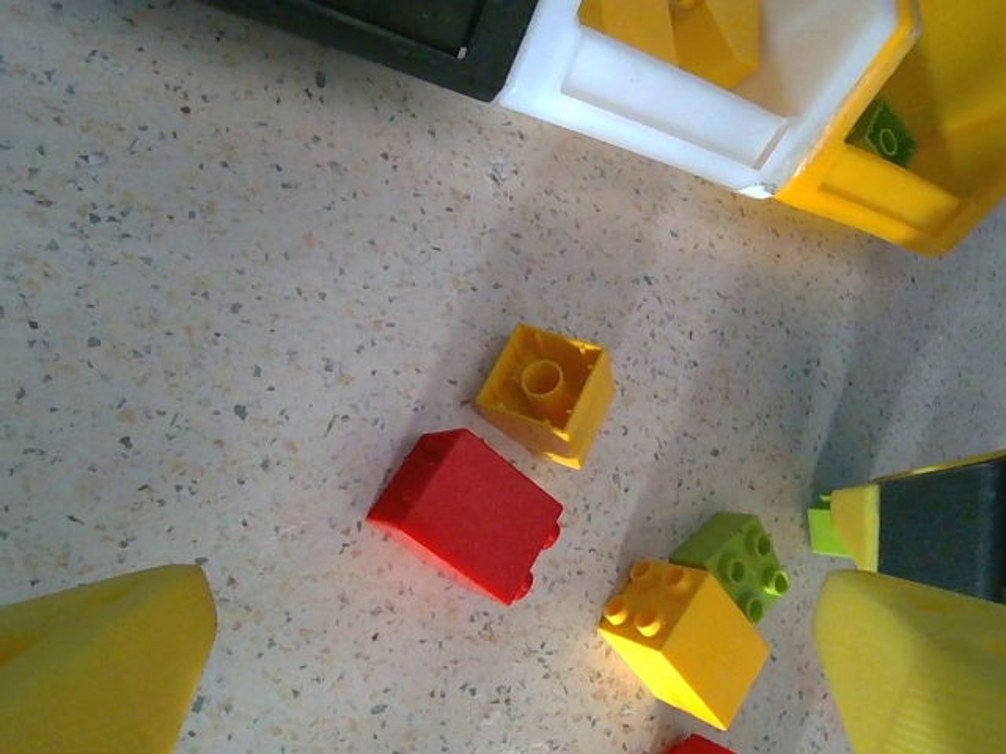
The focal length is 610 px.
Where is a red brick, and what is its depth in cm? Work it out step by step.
Position in the image: (466, 514)
Edge pixels: (442, 561), (505, 460)
Apparent size = √((505 - 442)² + (561 - 460)²) = 119 px
Physical size ≈ 3.1 cm
Distance = focal length × physical size / apparent size = 610 × 3.1 / 119 = 15.9 cm
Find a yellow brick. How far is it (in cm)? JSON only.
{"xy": [546, 393], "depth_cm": 19.5}
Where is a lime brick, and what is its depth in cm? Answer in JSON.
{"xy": [736, 563], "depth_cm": 21.6}
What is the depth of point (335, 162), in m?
0.188
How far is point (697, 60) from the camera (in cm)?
23.5
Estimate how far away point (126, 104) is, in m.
0.163
